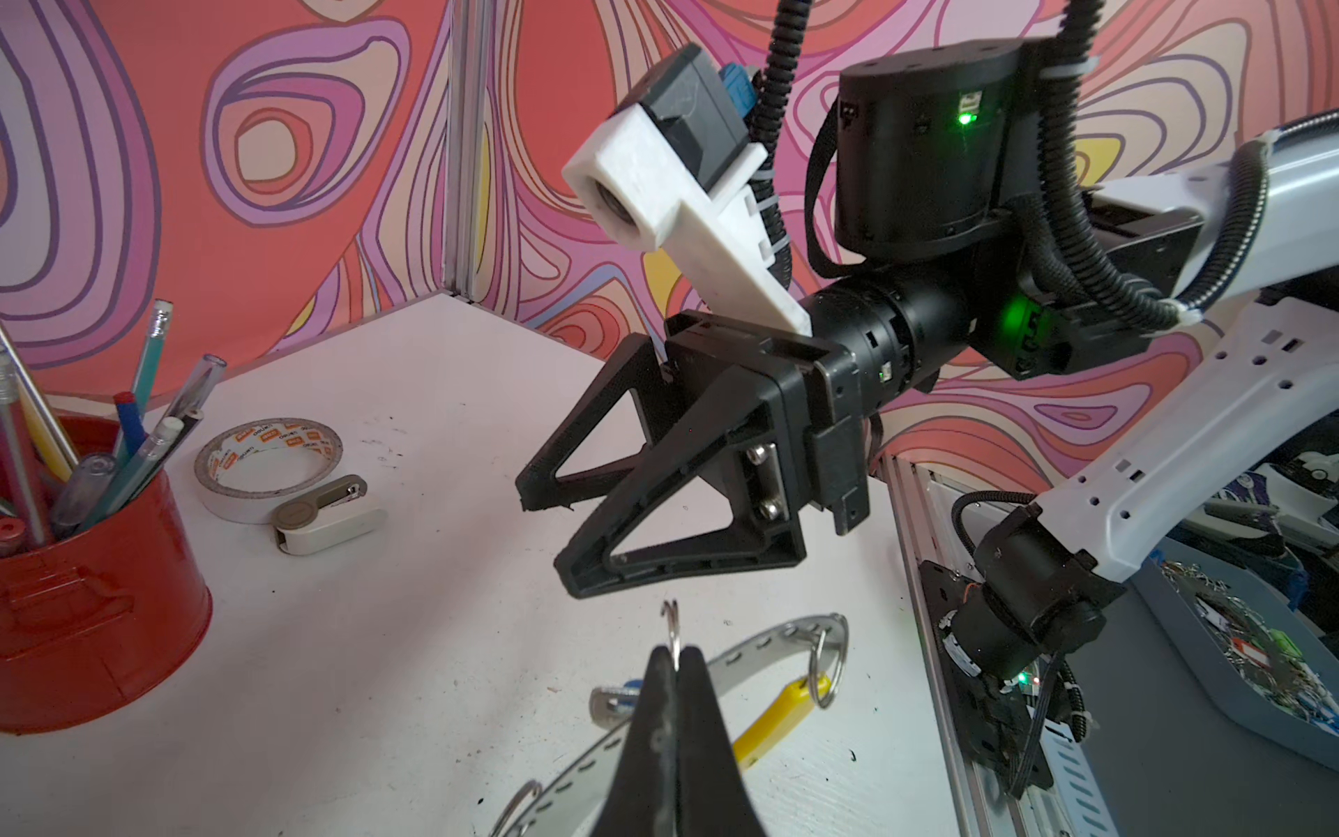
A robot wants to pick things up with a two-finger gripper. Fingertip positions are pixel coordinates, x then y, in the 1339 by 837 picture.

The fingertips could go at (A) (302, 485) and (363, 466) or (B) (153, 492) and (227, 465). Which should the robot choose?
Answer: A

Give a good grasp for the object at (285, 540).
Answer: [[181, 499], [238, 478]]

